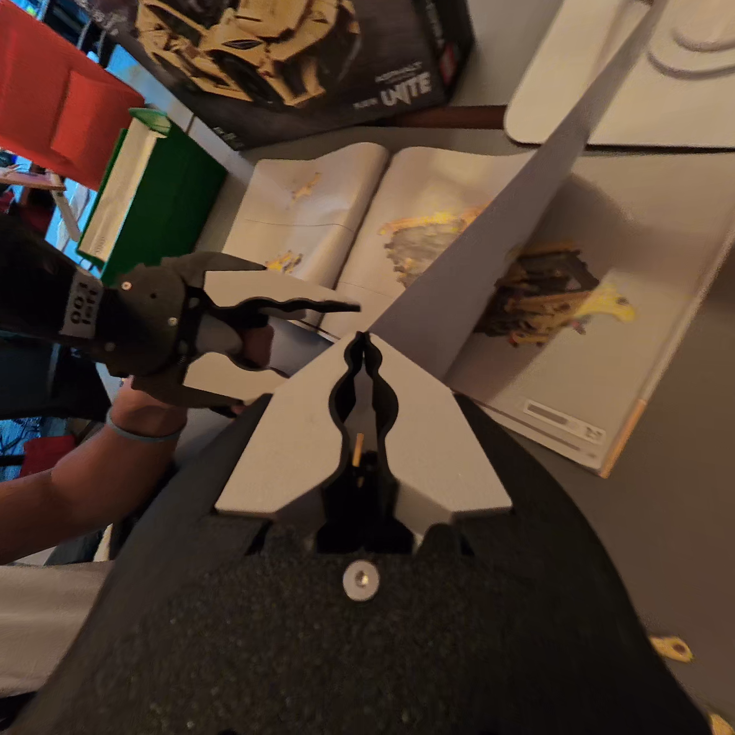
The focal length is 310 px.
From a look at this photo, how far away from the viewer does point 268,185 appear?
0.44 metres

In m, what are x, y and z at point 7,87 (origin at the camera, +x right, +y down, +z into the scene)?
(-0.768, -0.598, 0.658)

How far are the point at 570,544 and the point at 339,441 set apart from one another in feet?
0.17

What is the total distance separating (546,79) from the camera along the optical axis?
0.24 m

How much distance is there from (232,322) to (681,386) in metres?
0.28

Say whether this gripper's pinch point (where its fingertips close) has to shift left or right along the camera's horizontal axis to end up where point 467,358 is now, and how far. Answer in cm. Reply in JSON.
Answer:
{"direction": "right", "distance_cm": 7.7}

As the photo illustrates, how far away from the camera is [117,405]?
288mm

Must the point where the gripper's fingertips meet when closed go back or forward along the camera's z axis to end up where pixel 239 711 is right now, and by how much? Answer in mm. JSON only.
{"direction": "back", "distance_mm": 115}

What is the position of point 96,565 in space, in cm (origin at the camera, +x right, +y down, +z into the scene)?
(-32.6, 23.8, 37.1)

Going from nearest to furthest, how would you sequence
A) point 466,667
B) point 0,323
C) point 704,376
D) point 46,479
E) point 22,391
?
point 466,667
point 0,323
point 704,376
point 46,479
point 22,391

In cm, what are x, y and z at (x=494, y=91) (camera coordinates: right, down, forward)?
(10.9, -23.8, 26.5)

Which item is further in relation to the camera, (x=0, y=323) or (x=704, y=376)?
(x=704, y=376)

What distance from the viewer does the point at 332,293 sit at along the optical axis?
0.643 ft

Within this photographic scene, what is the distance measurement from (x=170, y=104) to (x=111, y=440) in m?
0.84

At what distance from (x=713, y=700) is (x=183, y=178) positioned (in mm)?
712

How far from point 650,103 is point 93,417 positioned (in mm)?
1414

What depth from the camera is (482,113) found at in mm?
268

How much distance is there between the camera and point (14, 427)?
3370mm

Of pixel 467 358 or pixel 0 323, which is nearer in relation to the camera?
pixel 0 323

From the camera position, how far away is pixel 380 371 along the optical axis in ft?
0.35

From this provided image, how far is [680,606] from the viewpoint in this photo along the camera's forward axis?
0.506 feet

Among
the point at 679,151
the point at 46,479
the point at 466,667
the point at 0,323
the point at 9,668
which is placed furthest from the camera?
the point at 46,479

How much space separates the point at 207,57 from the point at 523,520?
0.51 metres

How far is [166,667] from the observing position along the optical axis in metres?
0.04

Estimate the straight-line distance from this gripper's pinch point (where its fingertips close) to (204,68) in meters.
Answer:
0.43

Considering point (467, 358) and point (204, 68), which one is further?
point (204, 68)

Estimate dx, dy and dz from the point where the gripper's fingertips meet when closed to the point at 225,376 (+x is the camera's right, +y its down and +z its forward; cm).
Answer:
(-8.6, 2.1, 3.6)
